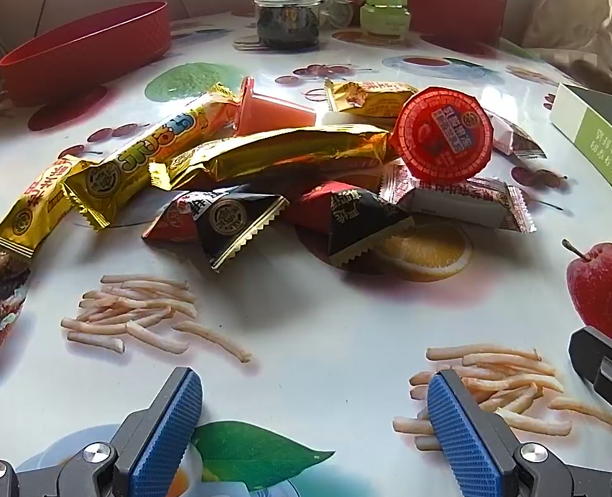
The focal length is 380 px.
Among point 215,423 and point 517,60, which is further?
point 517,60

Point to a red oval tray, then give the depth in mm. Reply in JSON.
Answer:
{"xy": [84, 48], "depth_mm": 283}

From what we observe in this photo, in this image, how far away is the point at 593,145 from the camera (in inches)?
8.53

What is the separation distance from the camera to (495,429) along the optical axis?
7.8 centimetres

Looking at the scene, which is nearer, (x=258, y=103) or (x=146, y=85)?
(x=258, y=103)

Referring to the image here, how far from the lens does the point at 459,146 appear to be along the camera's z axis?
160 mm

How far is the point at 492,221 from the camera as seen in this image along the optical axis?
166 mm

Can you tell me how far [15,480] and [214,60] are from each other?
14.32 inches

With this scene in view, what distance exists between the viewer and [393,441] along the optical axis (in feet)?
0.349

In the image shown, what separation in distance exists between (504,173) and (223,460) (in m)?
0.208

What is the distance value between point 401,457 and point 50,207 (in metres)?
0.192

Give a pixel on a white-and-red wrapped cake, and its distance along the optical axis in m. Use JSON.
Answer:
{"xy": [465, 201], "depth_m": 0.164}

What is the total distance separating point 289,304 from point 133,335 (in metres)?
0.061

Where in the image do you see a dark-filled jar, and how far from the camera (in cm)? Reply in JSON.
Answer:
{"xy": [287, 17], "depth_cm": 34.3}

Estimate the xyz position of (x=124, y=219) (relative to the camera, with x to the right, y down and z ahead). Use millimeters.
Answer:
(-90, -15, 176)

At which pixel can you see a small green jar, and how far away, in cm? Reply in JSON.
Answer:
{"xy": [385, 11], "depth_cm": 37.0}

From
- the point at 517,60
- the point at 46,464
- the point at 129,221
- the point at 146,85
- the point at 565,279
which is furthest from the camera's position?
the point at 517,60

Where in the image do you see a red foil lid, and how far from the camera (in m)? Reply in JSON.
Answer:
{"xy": [443, 136], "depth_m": 0.163}

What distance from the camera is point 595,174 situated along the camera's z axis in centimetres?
21.4

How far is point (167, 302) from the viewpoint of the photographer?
0.471 feet

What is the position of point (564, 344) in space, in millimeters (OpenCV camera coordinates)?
(106, 37, 127)

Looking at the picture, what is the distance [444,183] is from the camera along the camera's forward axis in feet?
0.542

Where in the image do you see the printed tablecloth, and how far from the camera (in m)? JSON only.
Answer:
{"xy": [315, 307], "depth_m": 0.142}
